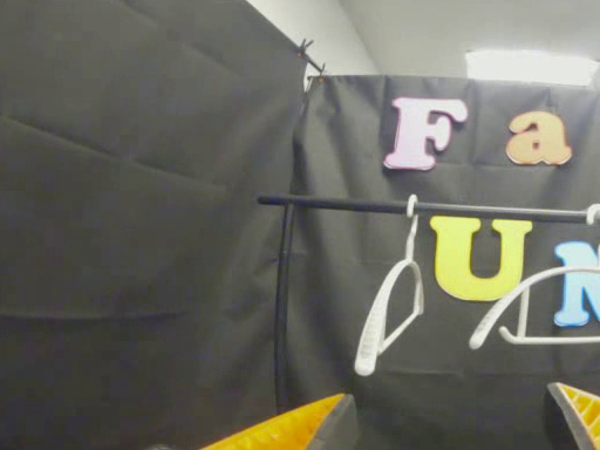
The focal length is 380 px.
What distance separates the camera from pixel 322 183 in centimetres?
134.5

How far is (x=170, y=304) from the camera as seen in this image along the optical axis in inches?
37.69

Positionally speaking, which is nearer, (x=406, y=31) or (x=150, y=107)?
(x=150, y=107)

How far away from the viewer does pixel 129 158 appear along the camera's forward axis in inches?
35.07

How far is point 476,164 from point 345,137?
515 millimetres

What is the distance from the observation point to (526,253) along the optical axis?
1.067 m

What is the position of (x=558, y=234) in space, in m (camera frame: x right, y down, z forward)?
(0.854, 0.050, 1.033)

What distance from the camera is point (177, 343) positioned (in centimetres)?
94.7

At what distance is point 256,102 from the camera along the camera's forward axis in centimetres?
129.6

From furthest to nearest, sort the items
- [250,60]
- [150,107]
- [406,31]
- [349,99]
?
[406,31] → [349,99] → [250,60] → [150,107]

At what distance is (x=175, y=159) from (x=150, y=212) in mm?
186

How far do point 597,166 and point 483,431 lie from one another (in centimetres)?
116.3

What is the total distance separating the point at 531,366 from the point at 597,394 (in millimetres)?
277

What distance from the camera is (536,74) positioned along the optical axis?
2.850m

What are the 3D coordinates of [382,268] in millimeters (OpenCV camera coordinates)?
(268, 167, 1211)

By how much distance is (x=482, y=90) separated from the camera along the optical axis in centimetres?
128.4

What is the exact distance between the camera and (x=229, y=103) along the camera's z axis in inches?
46.82

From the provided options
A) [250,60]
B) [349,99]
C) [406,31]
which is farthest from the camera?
[406,31]

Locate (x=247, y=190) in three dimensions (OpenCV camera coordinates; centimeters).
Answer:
(-18.1, -12.7, 125.8)

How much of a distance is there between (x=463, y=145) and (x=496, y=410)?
3.517 feet

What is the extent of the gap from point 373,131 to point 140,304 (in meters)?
1.065

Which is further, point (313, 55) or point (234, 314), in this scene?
point (313, 55)

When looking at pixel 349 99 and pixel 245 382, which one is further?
pixel 349 99
